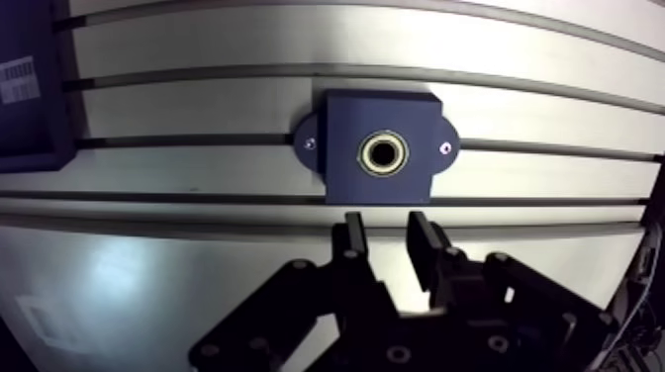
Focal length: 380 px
1. From the camera, how far is the bearing located at (383, 137) (centimetres)? Leave out the unit.
24.0
2. hey which is further back, the blue housing located at (341, 119) or the point at (214, 315)
point at (214, 315)
3. Guess how far the point at (296, 234) is from the lens. Report lengths in centimetres. Leave out the unit.
30.3
